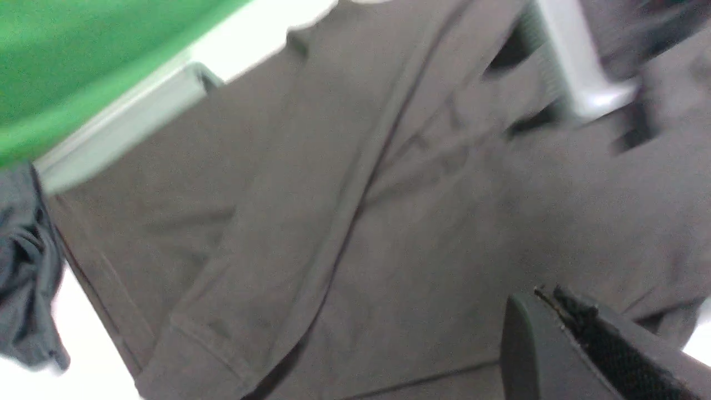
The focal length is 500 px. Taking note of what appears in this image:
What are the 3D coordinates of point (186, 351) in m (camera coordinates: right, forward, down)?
(-0.140, 0.412, 0.119)

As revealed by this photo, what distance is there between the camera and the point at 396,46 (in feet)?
1.81

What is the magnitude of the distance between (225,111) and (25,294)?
249 millimetres

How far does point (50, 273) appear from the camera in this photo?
0.43 meters

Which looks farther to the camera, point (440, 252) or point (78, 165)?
point (78, 165)

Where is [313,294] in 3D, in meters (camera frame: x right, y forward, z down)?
(-0.038, 0.429, 0.075)

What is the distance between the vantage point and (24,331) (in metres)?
0.42

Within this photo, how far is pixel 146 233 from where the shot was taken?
46.9 centimetres

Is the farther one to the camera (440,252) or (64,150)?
(64,150)

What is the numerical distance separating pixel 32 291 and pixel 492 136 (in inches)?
17.36

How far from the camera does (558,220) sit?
17.57 inches

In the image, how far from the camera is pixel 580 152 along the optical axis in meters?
0.48

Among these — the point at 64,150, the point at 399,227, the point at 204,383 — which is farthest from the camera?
the point at 64,150

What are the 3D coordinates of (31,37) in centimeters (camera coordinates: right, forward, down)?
(-28.9, 44.6, -15.0)

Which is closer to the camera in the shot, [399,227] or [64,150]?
[399,227]

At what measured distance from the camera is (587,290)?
0.41 meters

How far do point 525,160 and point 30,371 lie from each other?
47.0cm

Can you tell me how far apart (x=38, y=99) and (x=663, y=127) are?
23.56 inches

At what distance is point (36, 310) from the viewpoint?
421 mm

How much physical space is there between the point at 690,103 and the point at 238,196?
45.0 centimetres

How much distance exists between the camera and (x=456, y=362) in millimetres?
394

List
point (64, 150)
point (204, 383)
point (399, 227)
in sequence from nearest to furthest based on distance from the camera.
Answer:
point (204, 383), point (399, 227), point (64, 150)

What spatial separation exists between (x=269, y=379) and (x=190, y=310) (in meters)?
0.09
